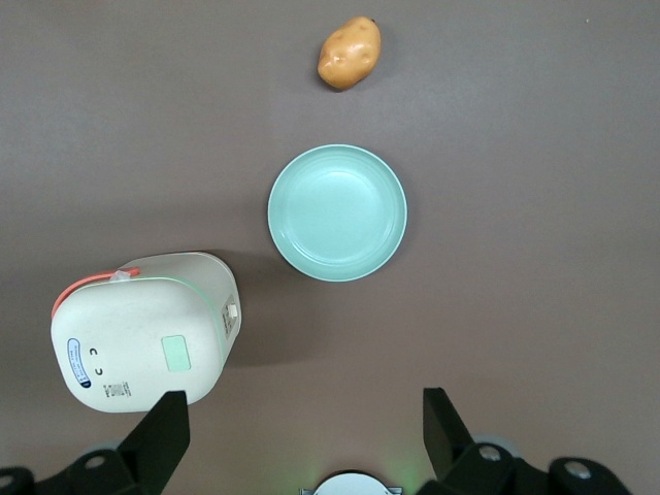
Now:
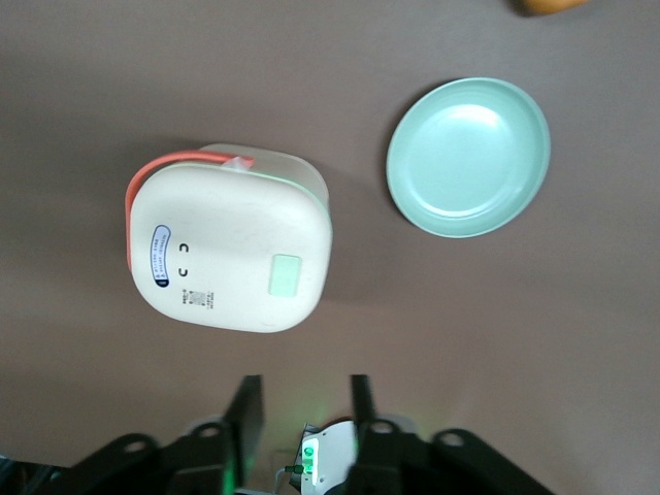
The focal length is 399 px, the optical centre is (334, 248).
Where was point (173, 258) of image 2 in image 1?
[88, 362]
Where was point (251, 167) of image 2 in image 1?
[131, 275]
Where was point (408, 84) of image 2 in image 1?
[269, 168]
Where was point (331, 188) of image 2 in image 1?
[236, 267]
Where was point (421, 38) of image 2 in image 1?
[265, 132]
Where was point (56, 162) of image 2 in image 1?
[24, 308]
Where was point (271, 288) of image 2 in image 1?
[169, 366]
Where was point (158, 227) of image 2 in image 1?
[69, 341]
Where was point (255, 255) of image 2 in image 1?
[147, 343]
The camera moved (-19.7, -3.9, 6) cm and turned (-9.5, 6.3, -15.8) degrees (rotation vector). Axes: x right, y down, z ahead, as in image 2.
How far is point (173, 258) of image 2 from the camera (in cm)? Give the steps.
Same point in image 1: (88, 362)
Lens distortion: small
Without the rotation = (88, 362) rotated by (9.5, -6.3, 15.8) degrees = (14, 219)
Disparity in x = 14 - 173 = -159 px
Pixels from centre = 14 - 334 = -320 px
Depth = (focal length * move right - pixels from centre * move ahead) / disparity = (399 * (-19.7) - (-320) * 6) / (-159) = (-7860.3 - (-1920)) / (-159) = -5940.3 / (-159) = 37.4 cm
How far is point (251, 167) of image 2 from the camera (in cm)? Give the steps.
Same point in image 1: (131, 275)
Lens distortion: small
Without the rotation = (131, 275) rotated by (9.5, -6.3, 15.8) degrees = (79, 142)
Disparity in x = 79 - 251 = -172 px
Pixels from centre = 79 - 334 = -255 px
Depth = (focal length * move right - pixels from centre * move ahead) / disparity = (399 * (-19.7) - (-255) * 6) / (-172) = (-7860.3 - (-1530)) / (-172) = -6330.3 / (-172) = 36.8 cm
